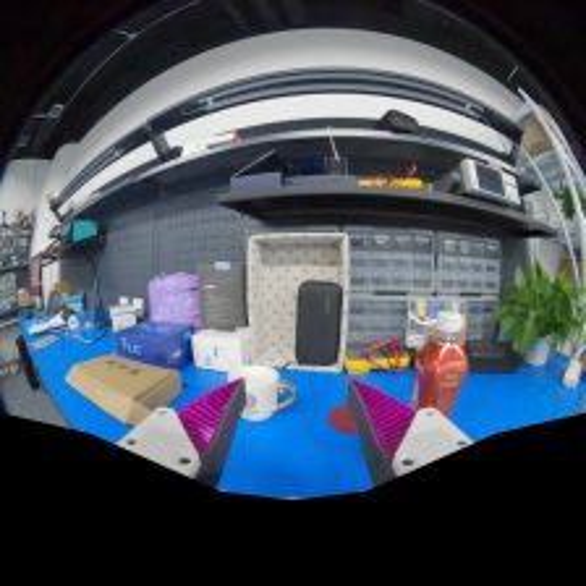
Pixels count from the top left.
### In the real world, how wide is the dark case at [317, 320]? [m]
0.104

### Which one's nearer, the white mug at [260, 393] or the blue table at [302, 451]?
blue table

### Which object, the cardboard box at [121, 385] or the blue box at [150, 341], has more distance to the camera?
blue box

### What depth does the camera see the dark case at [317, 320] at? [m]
0.557

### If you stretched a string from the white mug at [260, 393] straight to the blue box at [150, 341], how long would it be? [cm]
32.6

